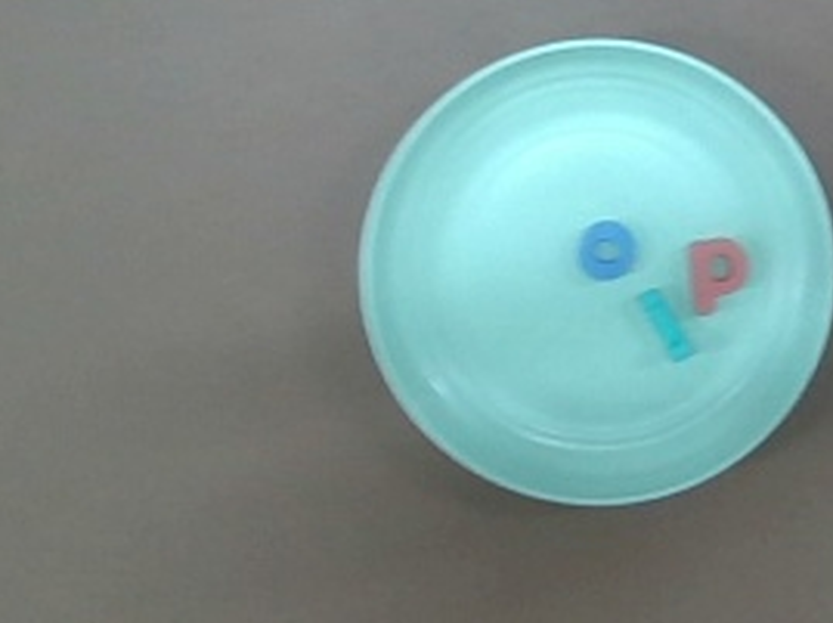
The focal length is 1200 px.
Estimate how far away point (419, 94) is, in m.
0.517
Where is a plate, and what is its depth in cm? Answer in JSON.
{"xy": [602, 249], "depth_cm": 51.9}
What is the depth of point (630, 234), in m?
0.518
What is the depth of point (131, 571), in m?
0.540
